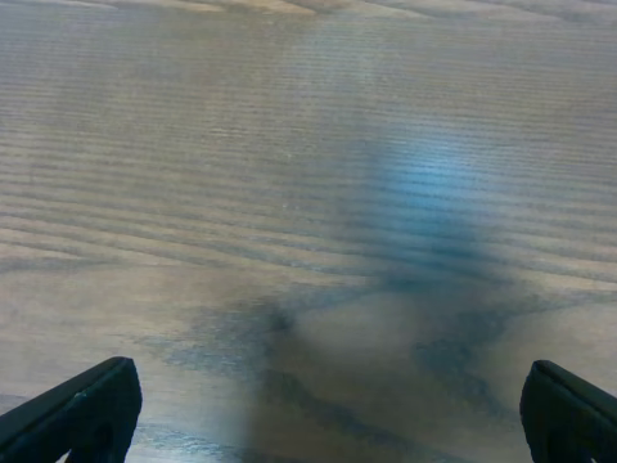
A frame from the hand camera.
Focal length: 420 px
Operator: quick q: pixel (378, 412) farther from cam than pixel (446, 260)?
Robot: no
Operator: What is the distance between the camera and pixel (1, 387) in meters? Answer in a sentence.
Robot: Measured from the camera, pixel (1, 387) is 0.18 metres away.
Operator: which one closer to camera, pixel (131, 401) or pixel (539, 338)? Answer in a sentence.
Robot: Of pixel (539, 338) and pixel (131, 401), the one nearer the lens is pixel (131, 401).
